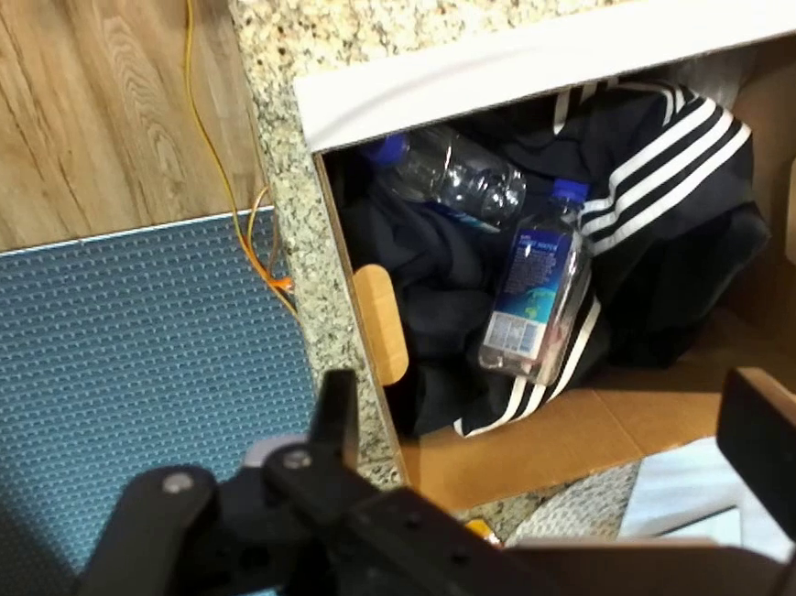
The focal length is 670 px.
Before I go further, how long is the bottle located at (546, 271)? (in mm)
163 mm

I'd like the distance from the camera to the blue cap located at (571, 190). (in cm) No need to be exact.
54 cm

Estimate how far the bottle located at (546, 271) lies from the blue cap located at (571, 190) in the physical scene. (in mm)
69 mm

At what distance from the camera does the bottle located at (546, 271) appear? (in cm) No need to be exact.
54 cm

